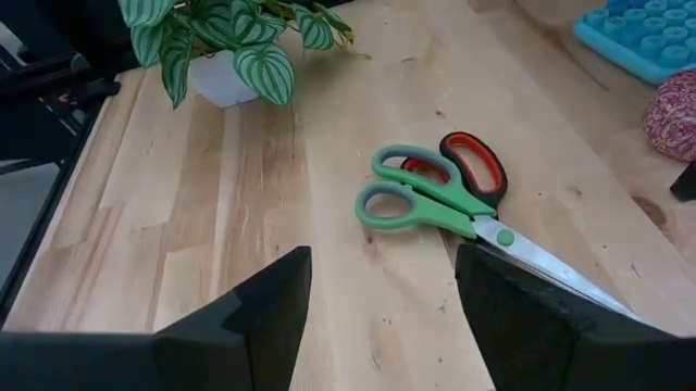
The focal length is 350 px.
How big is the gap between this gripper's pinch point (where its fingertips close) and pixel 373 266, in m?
0.146

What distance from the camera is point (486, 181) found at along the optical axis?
0.896 feet

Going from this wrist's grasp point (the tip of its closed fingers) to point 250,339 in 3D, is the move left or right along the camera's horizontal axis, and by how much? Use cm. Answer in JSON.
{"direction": "left", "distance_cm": 2.7}

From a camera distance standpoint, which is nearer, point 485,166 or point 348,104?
point 485,166

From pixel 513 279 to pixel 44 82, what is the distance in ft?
2.278

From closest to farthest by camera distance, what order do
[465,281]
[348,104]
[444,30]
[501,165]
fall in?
[465,281], [501,165], [348,104], [444,30]

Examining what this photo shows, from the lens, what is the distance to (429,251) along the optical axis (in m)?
0.249

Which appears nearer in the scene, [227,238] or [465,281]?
[465,281]

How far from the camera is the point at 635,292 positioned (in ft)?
0.674

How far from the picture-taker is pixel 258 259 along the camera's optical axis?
0.907 ft

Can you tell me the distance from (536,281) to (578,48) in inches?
14.06

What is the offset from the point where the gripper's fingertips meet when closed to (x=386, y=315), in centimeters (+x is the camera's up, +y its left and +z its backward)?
(-5.8, -1.3, -12.1)

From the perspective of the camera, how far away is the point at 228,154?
1.173 ft

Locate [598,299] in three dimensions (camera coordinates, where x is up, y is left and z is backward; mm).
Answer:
(-57, -141, -198)

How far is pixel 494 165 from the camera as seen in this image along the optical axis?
0.884 feet

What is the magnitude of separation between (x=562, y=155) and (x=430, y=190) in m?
0.112

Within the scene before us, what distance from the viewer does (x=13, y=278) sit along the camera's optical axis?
0.320 metres

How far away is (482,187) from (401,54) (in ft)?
0.661

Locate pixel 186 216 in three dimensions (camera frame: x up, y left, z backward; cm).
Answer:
(-1.7, 14.9, -32.0)

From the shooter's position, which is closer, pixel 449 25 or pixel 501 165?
pixel 501 165

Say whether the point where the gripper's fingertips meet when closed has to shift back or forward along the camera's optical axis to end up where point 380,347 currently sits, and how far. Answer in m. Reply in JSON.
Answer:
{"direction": "forward", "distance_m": 0.110}

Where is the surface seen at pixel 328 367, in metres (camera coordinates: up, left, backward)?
(-0.105, 0.013, -0.219)

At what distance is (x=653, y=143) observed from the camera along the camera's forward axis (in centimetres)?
25.2

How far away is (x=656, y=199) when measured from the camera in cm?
23.6

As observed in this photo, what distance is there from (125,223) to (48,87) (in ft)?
1.194

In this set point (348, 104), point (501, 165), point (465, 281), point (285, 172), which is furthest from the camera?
point (348, 104)

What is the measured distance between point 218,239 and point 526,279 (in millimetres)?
266
